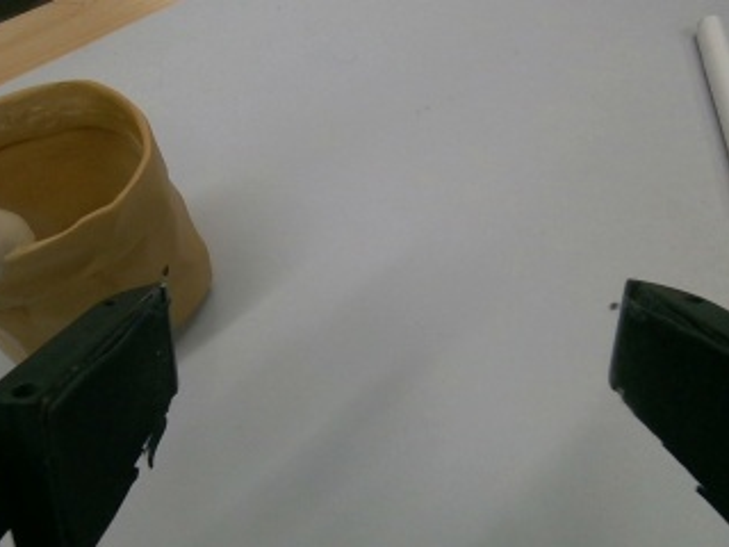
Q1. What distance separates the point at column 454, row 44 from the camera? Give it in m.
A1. 0.293 m.

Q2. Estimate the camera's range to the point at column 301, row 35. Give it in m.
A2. 0.295 m.

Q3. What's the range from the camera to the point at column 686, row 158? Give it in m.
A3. 0.252 m.

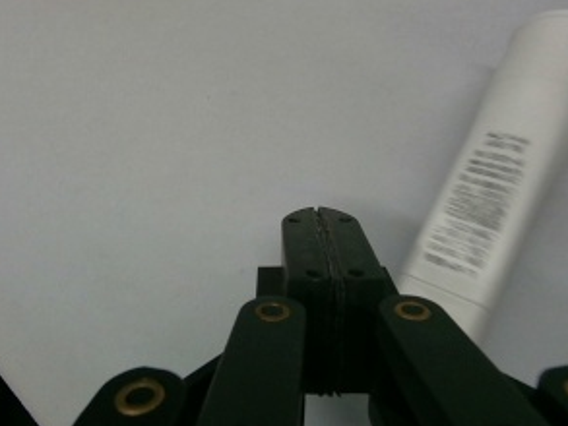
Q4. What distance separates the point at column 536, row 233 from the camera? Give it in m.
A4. 0.108 m.

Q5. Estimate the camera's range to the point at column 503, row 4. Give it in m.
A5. 0.134 m.

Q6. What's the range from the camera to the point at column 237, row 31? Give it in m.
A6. 0.151 m.

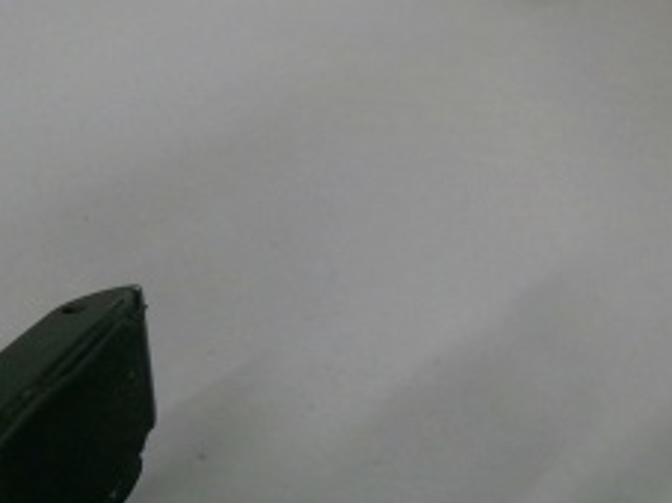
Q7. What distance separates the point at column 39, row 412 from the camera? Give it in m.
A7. 0.064 m.

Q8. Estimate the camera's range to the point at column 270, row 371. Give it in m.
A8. 0.124 m.

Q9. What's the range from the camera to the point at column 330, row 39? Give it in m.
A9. 0.175 m.

